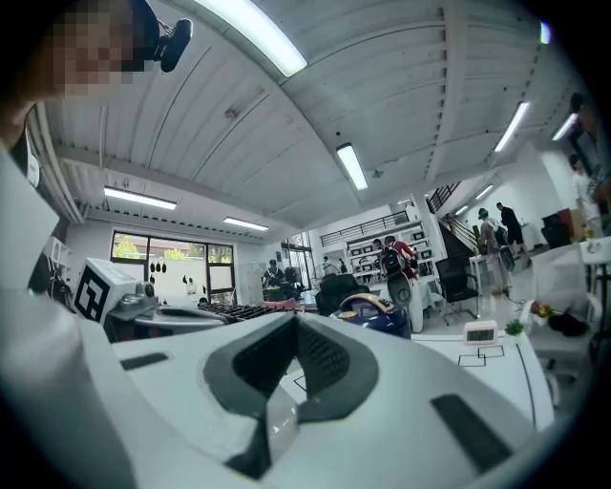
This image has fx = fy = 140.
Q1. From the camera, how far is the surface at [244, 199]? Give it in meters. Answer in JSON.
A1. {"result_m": 2.78}

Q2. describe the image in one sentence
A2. A fisheye view from a gripper shows a bright workshop or office with people standing around, desks, chairs, shelves and a staircase at the back.

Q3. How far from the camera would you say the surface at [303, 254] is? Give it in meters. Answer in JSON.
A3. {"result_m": 5.63}

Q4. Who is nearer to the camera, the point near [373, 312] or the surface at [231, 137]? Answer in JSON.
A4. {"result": "point near [373, 312]"}

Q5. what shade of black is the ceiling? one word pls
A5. White

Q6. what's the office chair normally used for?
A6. Sitting at a desk

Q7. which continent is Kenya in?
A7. Kenya is in Africa.

